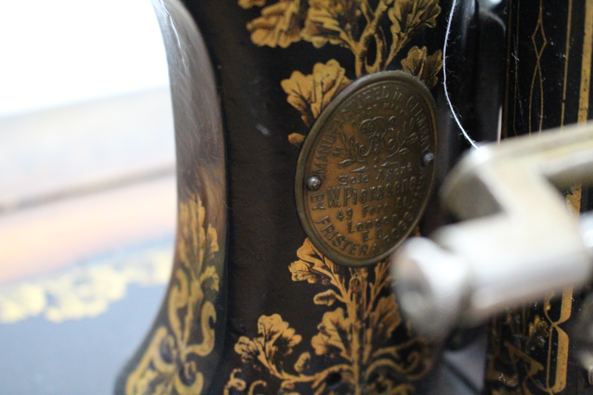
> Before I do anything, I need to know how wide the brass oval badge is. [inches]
Roughly 1.2 inches.
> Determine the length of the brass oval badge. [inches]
Roughly 1.7 inches.
